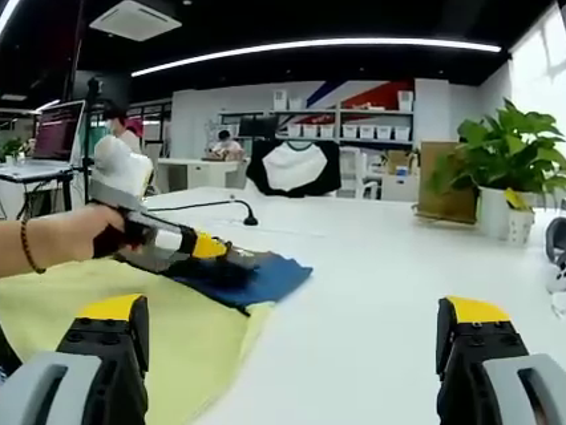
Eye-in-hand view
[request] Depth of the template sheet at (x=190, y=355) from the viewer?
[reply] 9.2 inches
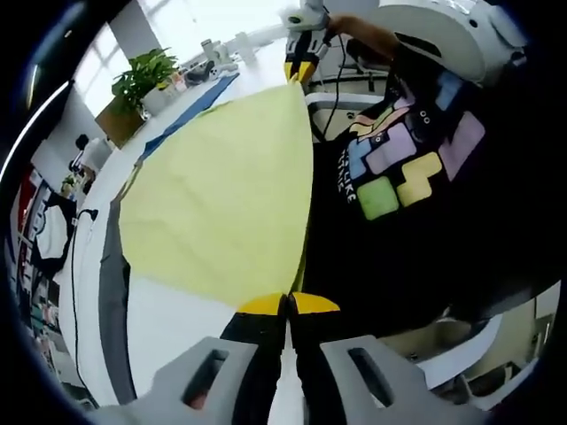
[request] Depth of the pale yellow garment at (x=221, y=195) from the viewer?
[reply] 7.5 inches
